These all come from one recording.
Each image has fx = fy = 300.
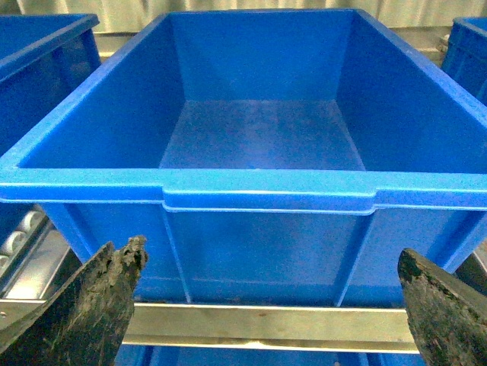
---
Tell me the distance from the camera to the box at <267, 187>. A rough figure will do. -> 16 cm.
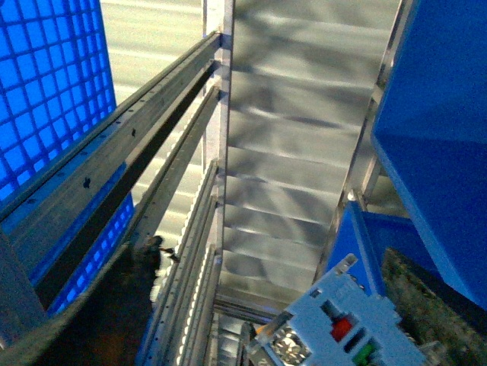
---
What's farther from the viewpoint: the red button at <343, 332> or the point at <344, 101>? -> The point at <344, 101>.
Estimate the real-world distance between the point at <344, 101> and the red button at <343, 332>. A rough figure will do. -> 85 cm.
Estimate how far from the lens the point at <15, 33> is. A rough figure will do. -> 21 cm.
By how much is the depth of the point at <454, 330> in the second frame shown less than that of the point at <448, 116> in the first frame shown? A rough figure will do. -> 18 cm.
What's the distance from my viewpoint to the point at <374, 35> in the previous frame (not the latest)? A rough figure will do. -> 43 cm.
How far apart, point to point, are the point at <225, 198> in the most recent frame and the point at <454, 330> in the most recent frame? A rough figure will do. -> 102 cm.
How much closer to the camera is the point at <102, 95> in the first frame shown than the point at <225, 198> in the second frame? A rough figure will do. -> 79 cm.
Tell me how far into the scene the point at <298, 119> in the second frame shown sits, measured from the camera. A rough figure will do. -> 90 cm.
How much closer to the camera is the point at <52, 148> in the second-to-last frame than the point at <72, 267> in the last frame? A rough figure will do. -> 6 cm.
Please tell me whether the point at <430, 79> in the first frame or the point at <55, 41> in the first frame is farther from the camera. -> The point at <55, 41> in the first frame.
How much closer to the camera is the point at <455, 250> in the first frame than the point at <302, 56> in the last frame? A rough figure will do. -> 60 cm.
